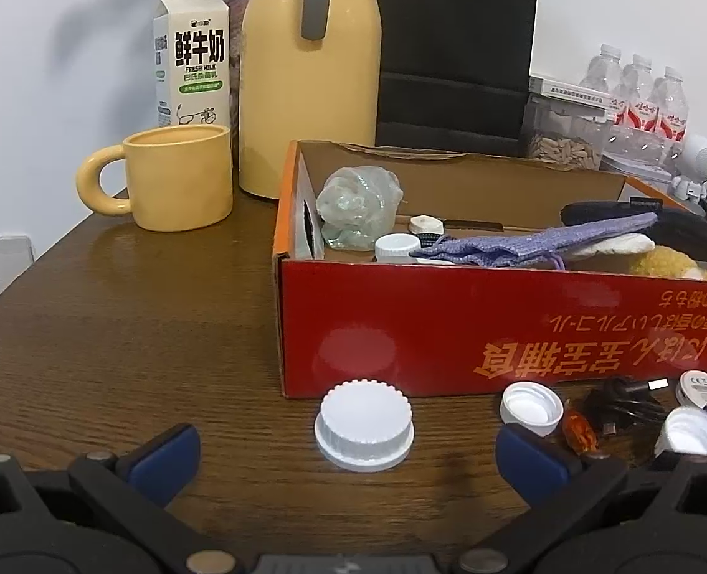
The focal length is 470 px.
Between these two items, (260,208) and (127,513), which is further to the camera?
(260,208)

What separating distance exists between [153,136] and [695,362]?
1.527ft

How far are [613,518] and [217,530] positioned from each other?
0.13 metres

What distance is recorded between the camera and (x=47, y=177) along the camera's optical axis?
679 mm

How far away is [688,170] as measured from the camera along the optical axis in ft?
1.98

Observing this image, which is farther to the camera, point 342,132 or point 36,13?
point 36,13

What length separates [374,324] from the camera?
0.18 meters

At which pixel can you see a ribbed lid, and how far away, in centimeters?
(364, 432), 17.1 centimeters

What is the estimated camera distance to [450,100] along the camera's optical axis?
524mm

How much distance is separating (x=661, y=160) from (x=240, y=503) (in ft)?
2.45

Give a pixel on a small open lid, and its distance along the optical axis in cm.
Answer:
(530, 409), 19.5 cm

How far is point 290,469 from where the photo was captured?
172mm

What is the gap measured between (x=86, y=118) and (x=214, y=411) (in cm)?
66.5

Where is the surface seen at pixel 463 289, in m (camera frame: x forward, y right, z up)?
(0.179, 0.043, -0.001)

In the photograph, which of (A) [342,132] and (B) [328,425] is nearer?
(B) [328,425]

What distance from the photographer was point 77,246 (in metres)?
0.34

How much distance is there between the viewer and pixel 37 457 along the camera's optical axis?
15.7 cm

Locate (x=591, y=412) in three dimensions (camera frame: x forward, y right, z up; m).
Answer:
(0.192, 0.112, -0.057)

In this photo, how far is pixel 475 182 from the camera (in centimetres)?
39.3
